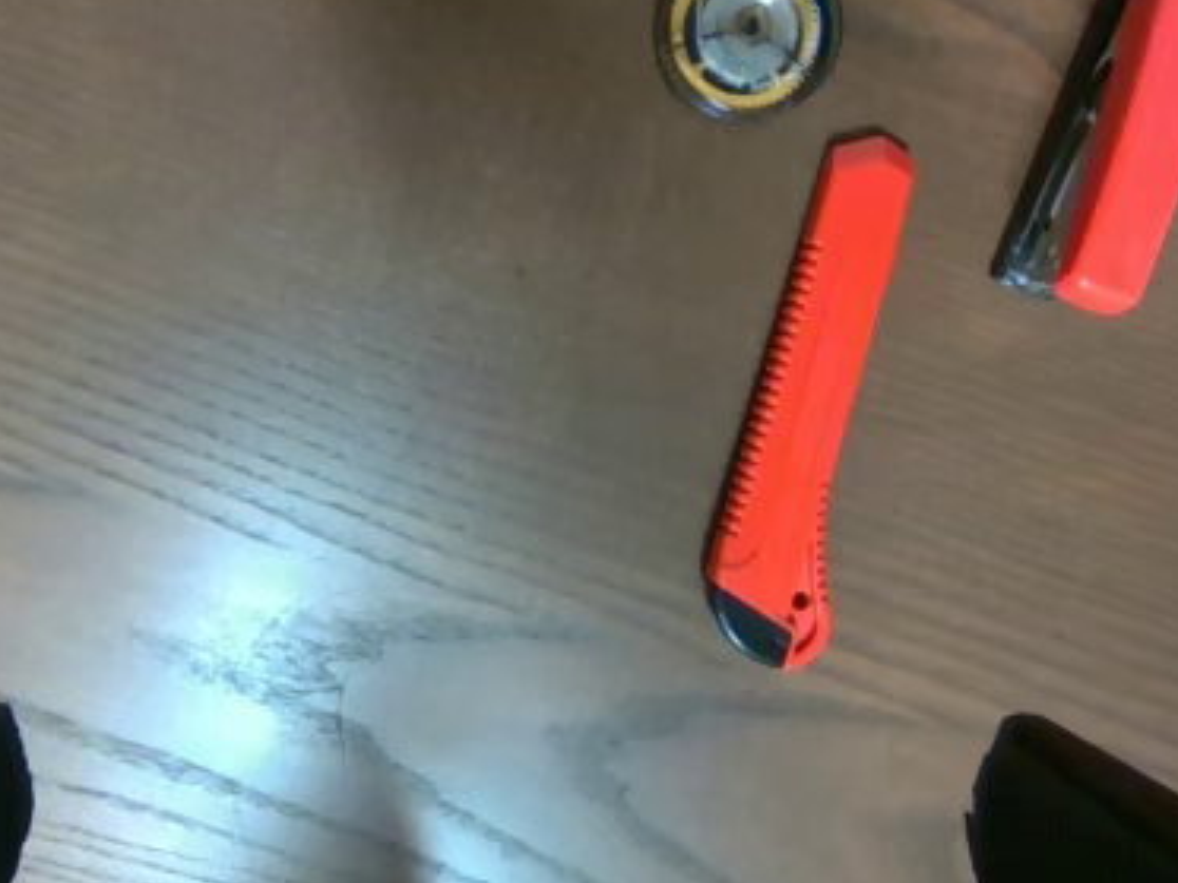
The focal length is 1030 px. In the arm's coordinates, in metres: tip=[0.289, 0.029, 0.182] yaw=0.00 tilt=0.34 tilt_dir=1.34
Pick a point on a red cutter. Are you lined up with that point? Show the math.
Red cutter: at (764, 561)
Going straight down, the gripper lands at: (433, 434)
Offset right in the picture ≈ 0.091 m
Offset up in the picture ≈ -0.033 m
Picture right, in the arm's axes = (cos(yaw), sin(yaw)) = (cos(0.00), sin(0.00)) = (1.000, 0.000)
Picture up, in the arm's axes = (-sin(yaw), cos(yaw)) = (0.000, 1.000)
Move = offset right * picture right + offset up * picture up = 0.091 * (1.000, 0.000) + (-0.033) * (0.000, 1.000) = (0.091, -0.033) m
Goal = tip + move = (0.289, 0.029) + (0.091, -0.033) = (0.380, -0.004) m
Length of the move = sqrt(0.091^2 + (-0.033)^2) = 0.097 m
Lined up (within 0.02 m)? 0.097 >= 0.02, so no
